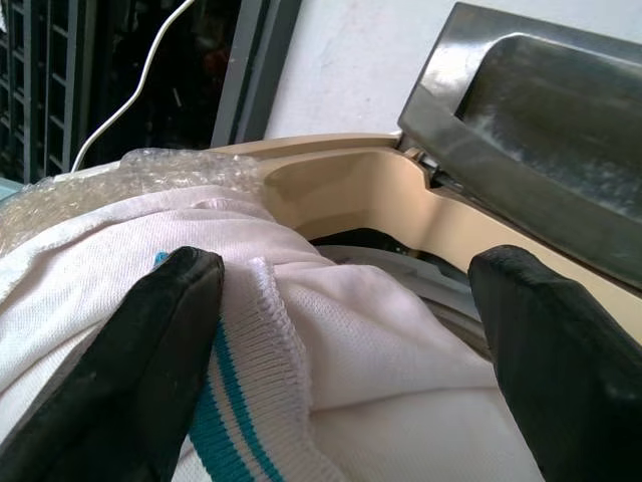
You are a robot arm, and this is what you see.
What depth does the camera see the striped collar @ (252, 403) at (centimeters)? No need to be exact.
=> around 8cm
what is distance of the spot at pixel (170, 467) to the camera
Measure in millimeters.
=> around 68mm
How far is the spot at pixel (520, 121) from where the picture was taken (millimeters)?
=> around 404mm
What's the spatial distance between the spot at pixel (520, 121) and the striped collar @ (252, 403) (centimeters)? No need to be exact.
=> around 41cm
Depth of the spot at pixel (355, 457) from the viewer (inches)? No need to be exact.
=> around 4in
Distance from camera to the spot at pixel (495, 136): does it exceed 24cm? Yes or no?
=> yes
